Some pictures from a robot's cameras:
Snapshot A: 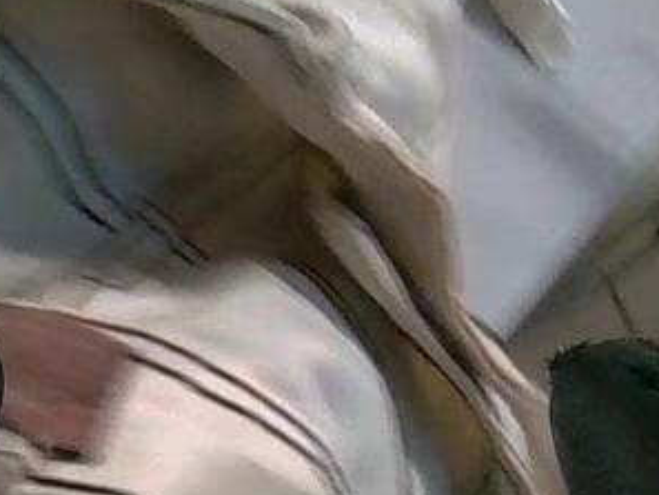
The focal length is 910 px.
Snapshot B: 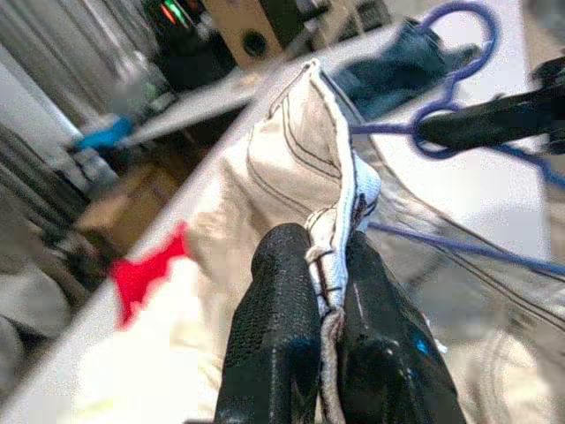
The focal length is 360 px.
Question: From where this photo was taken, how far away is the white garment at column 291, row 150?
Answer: approximately 119 millimeters

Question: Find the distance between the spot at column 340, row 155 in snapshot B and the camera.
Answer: approximately 87 millimeters

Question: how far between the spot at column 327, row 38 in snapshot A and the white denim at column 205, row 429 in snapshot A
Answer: approximately 72 millimeters

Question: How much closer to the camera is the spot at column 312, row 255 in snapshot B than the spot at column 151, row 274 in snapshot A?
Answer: 109 millimeters

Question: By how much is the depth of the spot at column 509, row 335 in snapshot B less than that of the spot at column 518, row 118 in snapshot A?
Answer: 106 millimeters

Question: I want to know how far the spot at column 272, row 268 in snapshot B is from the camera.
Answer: approximately 69 millimeters

